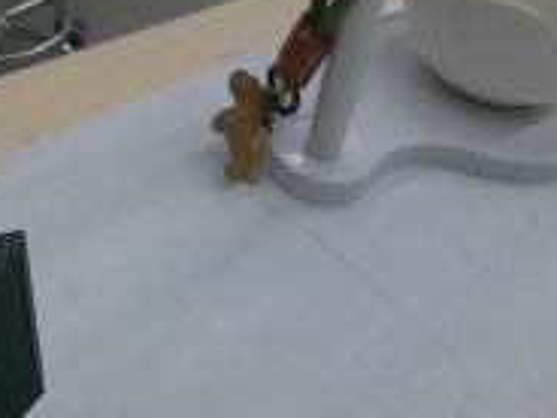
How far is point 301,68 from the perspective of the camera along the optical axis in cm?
30.8

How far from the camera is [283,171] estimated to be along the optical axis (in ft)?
1.11

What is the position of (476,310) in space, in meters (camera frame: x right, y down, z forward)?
(0.094, 0.048, 0.309)

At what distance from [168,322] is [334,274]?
0.08m

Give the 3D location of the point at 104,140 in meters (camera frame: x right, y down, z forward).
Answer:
(-0.092, -0.036, 0.348)

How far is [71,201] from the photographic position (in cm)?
31.4

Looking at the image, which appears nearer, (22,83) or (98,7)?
(22,83)

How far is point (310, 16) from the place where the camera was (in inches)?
11.57

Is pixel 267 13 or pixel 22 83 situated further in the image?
pixel 267 13

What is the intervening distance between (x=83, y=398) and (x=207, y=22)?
1.037 ft

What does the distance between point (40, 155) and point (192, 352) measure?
135 millimetres

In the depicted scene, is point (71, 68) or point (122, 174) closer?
point (122, 174)

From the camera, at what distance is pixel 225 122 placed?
32.5cm

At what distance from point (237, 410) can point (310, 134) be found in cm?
15.0

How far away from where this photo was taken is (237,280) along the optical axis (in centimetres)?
29.8

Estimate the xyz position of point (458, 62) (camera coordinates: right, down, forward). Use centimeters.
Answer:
(10.3, -8.4, 37.7)

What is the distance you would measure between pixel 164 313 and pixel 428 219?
0.15 metres

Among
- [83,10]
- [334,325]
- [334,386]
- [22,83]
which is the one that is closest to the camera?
[334,386]

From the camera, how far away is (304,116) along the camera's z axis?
370mm

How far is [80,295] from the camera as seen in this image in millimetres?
279

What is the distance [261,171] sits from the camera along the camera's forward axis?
0.35m

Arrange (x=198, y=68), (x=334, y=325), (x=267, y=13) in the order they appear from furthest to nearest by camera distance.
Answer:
(x=267, y=13) → (x=198, y=68) → (x=334, y=325)

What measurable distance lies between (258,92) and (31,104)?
0.14 metres
